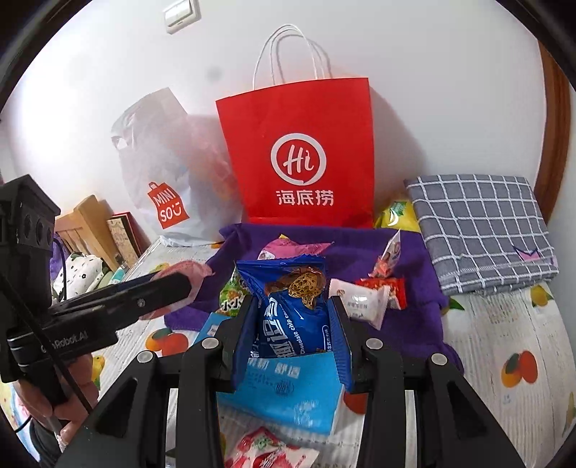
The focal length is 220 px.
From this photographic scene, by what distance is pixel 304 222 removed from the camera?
38.4 cm

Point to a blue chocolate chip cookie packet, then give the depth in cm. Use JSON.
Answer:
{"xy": [293, 309], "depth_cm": 10.6}

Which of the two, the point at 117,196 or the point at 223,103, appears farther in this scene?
the point at 117,196

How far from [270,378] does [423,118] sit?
0.450 metres

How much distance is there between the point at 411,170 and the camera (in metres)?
0.373

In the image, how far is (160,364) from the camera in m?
0.065

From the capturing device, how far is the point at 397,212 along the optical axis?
351 millimetres

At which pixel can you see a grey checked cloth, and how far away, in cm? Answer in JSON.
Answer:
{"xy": [478, 226], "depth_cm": 28.5}

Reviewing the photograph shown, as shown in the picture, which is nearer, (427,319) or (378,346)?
(378,346)

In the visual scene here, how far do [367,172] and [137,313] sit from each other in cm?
31.7

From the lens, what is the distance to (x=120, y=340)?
0.263m

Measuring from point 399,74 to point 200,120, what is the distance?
0.406m

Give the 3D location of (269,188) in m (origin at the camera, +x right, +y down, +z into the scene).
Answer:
(-0.038, -0.093, 0.360)

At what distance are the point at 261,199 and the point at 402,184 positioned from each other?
0.278 meters

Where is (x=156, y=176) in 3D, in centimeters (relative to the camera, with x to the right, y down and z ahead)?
(-24.6, -12.3, 33.4)

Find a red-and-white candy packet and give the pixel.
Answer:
[266,449]

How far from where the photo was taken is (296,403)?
14.3cm

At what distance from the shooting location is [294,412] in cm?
13.7

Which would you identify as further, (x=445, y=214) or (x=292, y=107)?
(x=445, y=214)

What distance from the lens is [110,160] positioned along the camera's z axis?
1.721 feet
